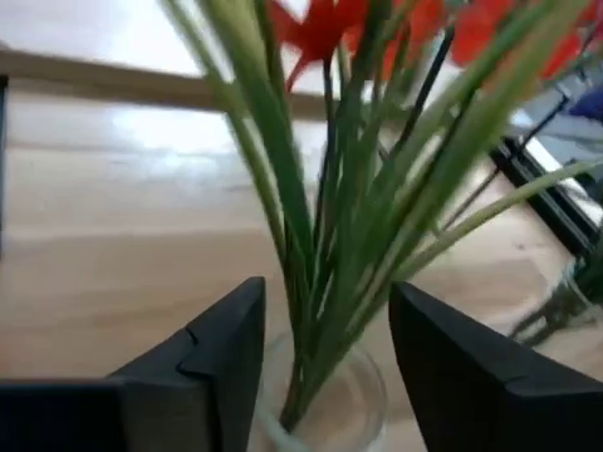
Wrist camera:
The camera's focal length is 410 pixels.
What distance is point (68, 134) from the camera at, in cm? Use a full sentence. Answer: In this image, the depth of point (68, 134) is roughly 33.8cm.
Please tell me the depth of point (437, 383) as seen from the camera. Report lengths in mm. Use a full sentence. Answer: From the lens, point (437, 383) is about 79mm away.
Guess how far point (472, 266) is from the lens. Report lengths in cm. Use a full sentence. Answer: In this image, the depth of point (472, 266) is roughly 43.7cm.
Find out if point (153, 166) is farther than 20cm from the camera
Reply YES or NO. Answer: YES
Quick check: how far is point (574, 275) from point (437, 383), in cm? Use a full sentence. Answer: The 3D distance between point (574, 275) and point (437, 383) comes to 19.2cm.
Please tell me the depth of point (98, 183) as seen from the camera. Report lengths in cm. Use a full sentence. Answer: The range from the camera to point (98, 183) is 31.9cm.
